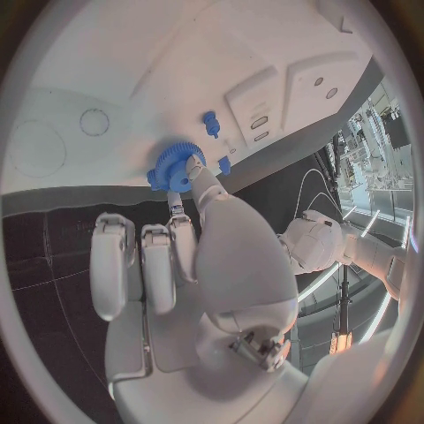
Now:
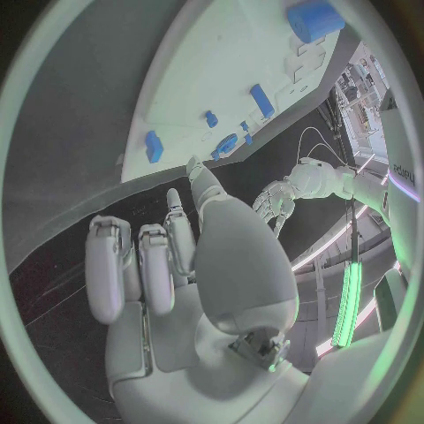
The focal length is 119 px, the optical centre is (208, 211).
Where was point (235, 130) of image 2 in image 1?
[193, 133]
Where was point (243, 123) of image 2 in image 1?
[209, 115]
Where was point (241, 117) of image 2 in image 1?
[202, 93]
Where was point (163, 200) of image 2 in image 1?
hidden
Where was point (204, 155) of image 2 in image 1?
[132, 176]
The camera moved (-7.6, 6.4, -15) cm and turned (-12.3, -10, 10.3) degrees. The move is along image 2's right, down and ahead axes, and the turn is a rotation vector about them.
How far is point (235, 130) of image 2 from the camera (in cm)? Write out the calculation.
Same point in image 1: (193, 133)
Lens distortion: too large to triangulate
Depth ≈ 25.8 cm
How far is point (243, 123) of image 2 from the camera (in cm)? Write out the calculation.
Same point in image 1: (209, 115)
Lens distortion: too large to triangulate
Depth ≈ 23.3 cm
